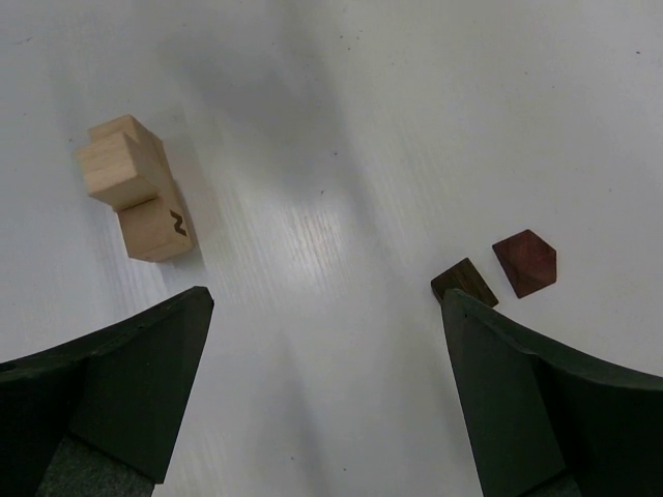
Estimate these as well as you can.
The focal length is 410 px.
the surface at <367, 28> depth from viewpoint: 0.313 meters.
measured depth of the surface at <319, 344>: 0.274 meters.
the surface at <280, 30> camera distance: 0.315 meters.
